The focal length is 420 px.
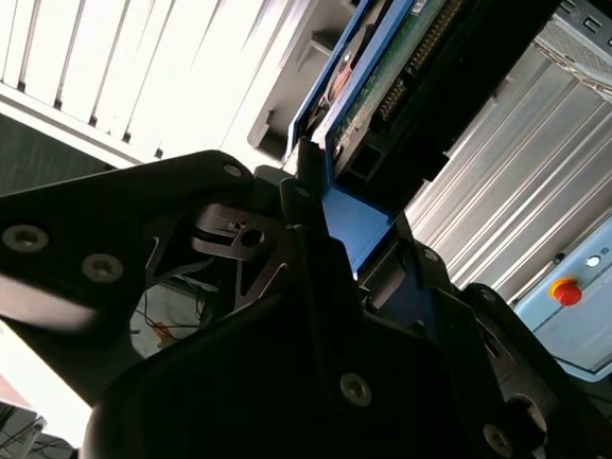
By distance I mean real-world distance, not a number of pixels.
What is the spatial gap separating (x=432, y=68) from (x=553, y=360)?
8.2 centimetres

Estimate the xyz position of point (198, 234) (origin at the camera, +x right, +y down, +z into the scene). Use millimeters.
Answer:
(-27, 1, 105)

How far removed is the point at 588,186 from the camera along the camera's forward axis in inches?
19.58

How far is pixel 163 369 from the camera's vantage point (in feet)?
0.203

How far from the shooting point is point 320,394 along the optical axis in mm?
67

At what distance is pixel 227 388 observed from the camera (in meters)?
0.064

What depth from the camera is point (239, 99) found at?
455 mm

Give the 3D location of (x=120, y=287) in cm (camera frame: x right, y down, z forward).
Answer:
(-3.0, 1.0, 7.0)

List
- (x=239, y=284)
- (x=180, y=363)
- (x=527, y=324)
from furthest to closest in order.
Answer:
(x=527, y=324) → (x=239, y=284) → (x=180, y=363)

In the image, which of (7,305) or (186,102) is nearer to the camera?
(7,305)

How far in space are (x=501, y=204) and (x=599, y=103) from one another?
149mm

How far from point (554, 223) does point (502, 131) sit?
153mm

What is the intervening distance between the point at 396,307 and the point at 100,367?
75 millimetres

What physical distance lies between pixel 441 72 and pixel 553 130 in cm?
43.2

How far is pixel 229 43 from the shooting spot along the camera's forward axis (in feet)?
1.390

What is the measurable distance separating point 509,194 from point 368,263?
1.428ft

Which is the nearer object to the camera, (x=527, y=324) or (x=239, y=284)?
(x=239, y=284)

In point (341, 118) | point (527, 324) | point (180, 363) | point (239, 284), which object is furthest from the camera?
point (527, 324)

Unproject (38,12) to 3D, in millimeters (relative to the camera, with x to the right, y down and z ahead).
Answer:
(-266, -217, 413)

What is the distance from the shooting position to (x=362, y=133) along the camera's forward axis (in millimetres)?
126

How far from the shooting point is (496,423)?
0.242 ft

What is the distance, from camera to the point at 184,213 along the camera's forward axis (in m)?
0.095

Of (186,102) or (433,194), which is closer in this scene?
(186,102)
